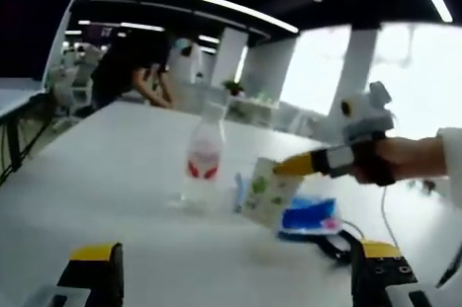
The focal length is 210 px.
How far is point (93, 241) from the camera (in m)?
0.213
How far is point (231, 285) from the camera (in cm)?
22.0
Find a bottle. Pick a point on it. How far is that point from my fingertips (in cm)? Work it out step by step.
Where the fingertips would meet: at (227, 236), depth ≈ 12.4 cm
Bottle: at (205, 146), depth ≈ 31.0 cm
Forward = object depth - fingertip depth = 31.0 - 12.4 = 18.6 cm
Right of the fingertips ≈ -3.6 cm
Down from the fingertips ≈ -6.3 cm
Distance = sqrt(forward^2 + right^2 + down^2) = sqrt(18.6^2 + (-3.6)^2 + (-6.3)^2) = 20.0 cm
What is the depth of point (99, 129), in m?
0.563
